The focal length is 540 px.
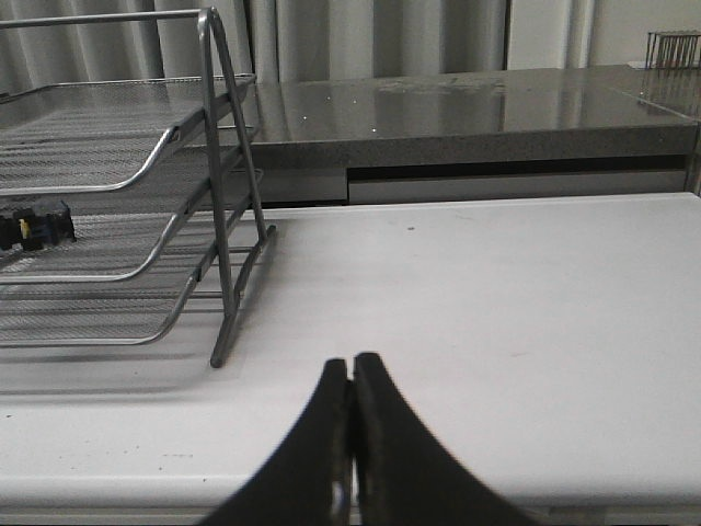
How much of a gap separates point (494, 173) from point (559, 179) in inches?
3.37

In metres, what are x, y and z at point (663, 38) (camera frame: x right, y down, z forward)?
(0.652, -0.436, 1.122)

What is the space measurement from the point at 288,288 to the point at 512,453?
28.2 centimetres

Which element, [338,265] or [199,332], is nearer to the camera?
[199,332]

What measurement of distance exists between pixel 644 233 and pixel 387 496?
0.659m

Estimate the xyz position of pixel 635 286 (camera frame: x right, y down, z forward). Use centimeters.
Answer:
(27.9, 3.5, 52.6)

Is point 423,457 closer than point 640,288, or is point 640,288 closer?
point 423,457

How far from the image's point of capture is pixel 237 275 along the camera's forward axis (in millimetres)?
564

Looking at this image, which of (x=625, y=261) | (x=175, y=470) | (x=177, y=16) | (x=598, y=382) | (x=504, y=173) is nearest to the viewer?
(x=175, y=470)

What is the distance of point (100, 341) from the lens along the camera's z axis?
406 millimetres

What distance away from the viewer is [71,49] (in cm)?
129.9

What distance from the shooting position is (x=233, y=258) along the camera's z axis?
1.961ft

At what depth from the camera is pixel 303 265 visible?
0.602 m

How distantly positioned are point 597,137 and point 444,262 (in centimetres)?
28.9

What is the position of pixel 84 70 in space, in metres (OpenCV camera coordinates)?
(-0.625, -0.428, 1.297)

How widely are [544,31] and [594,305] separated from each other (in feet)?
2.947

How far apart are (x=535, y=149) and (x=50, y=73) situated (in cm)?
113.6

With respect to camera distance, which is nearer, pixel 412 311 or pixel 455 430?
pixel 455 430

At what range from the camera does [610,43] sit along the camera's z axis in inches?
47.33

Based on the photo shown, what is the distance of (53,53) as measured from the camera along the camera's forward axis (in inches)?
51.03

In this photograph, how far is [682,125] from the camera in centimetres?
69.0

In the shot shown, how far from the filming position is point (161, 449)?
0.365m

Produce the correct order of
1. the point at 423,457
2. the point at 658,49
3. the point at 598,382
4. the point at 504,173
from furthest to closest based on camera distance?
1. the point at 658,49
2. the point at 504,173
3. the point at 598,382
4. the point at 423,457
